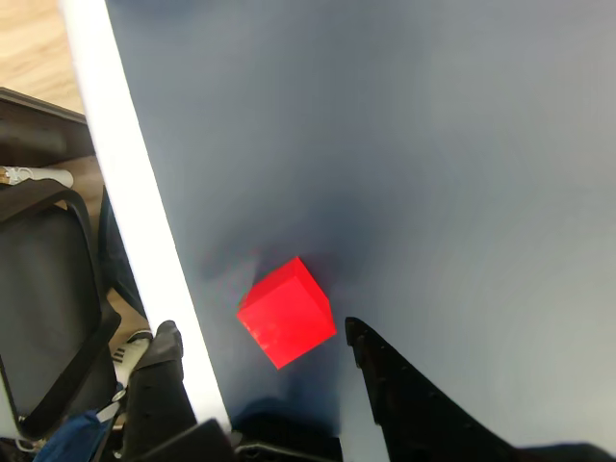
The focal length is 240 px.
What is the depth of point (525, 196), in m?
0.14
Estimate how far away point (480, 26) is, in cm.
12.6
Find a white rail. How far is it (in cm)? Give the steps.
Location: (134, 192)
Edge pixels: (118, 224), (164, 210)
Apparent span = sqrt((164 - 118)^2 + (224 - 210)^2) = 48 px
Actual span ≈ 3.1 cm
Distance from the camera = focal length * actual span / apparent span = 240 * 3.1 / 48 = 15.5 cm
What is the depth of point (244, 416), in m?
0.18
